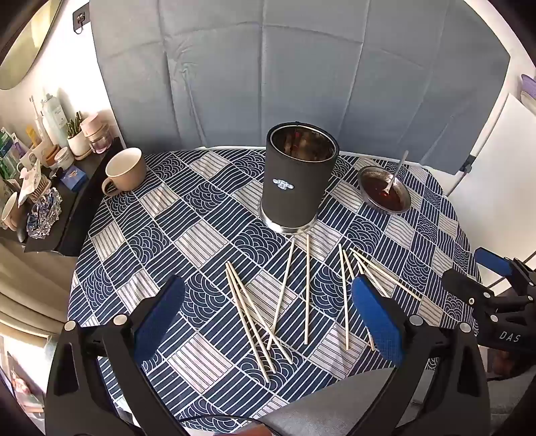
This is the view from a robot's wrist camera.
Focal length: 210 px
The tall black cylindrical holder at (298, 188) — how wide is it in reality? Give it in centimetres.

About 9.8 centimetres across.

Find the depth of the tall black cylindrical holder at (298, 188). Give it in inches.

Estimated at 11.2 inches.

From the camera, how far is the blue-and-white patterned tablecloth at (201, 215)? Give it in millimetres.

384 millimetres, roughly.

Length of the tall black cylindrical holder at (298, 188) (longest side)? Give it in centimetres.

It measures roughly 19.7 centimetres.

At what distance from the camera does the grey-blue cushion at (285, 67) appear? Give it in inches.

13.1 inches or so.

